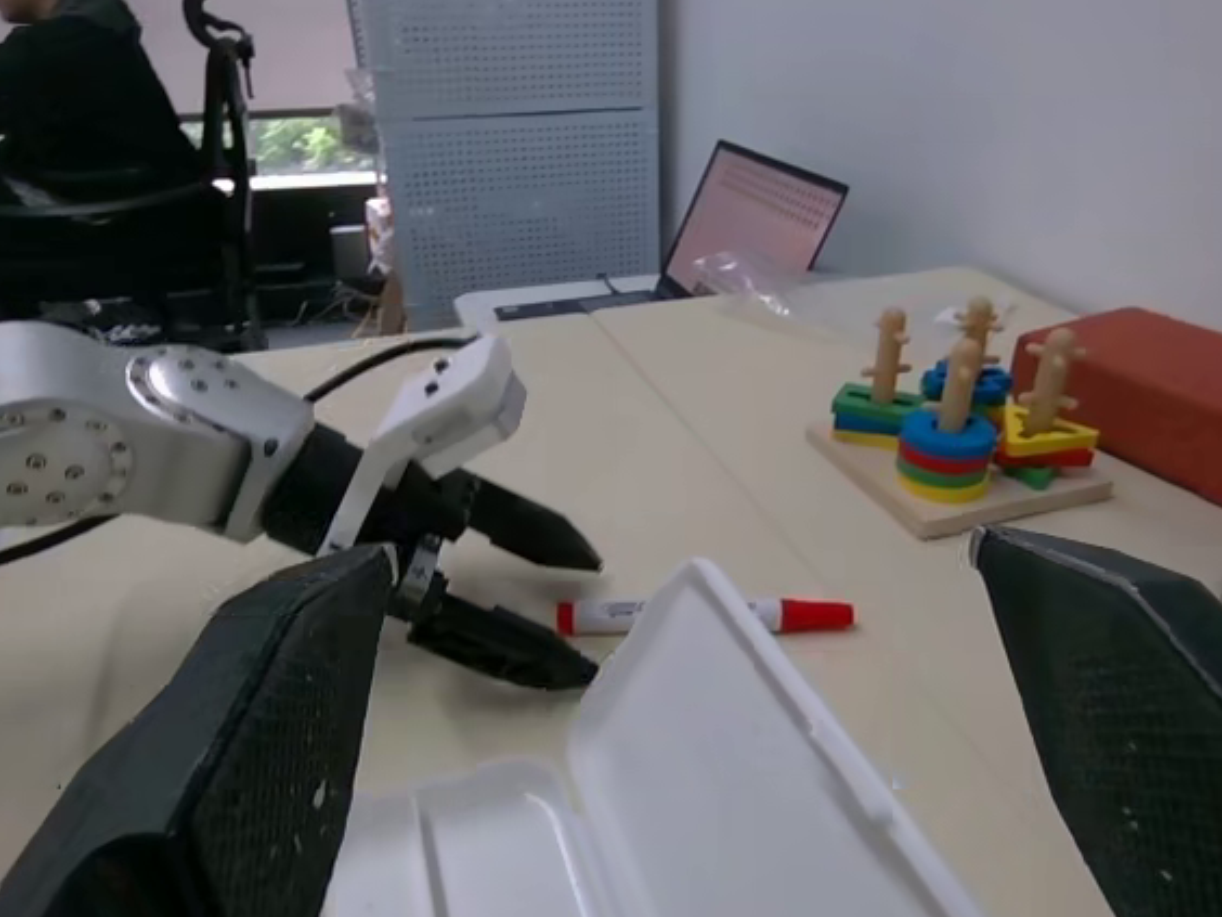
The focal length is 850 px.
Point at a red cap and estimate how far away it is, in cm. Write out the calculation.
Position in the image: (804, 616)
Edges: (783, 615), (854, 615)
Size in pixels = 854 - 783 = 71 px
Real size ≈ 3.4 cm
Depth = focal length × real size / size in pixels = 850 × 3.4 / 71 = 40.7 cm
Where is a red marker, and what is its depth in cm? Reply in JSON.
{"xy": [588, 616], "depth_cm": 38.6}
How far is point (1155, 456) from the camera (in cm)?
52.4
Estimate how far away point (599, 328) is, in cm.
76.6
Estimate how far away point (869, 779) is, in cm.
19.9
